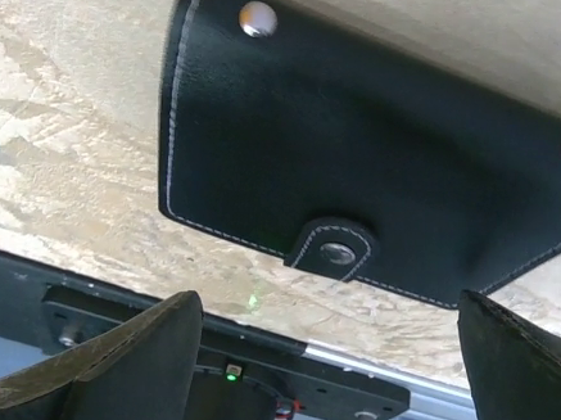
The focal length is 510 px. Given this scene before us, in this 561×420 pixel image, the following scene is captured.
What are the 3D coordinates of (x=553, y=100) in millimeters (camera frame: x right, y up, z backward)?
(63, 25, -111)

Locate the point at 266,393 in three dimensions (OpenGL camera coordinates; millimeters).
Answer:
(-8, -100, -273)

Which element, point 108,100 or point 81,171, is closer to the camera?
point 108,100

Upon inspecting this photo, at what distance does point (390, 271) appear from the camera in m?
0.151

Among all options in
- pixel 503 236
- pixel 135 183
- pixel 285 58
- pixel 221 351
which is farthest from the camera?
pixel 221 351

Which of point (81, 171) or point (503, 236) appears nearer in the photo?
point (503, 236)

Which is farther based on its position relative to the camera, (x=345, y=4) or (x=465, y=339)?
(x=465, y=339)

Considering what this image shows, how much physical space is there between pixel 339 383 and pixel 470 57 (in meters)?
0.205

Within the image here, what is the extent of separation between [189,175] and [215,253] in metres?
0.072

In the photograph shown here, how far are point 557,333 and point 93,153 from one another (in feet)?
0.616

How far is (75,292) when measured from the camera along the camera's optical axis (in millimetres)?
258

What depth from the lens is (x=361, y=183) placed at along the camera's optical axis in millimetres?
121

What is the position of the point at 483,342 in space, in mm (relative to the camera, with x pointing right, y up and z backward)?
(50, -32, -118)

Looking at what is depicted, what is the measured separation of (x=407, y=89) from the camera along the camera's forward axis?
10.2 cm

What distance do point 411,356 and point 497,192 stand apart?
0.153 metres

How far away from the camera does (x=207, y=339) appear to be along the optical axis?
0.855 ft

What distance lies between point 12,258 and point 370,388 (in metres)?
0.191

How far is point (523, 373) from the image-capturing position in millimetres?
92

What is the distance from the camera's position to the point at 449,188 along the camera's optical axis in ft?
0.376

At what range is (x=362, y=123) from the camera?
0.107 m

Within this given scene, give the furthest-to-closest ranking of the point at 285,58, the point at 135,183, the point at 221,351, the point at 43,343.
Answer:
1. the point at 43,343
2. the point at 221,351
3. the point at 135,183
4. the point at 285,58

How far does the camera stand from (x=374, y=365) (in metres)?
0.262

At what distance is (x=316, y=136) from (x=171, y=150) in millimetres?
38
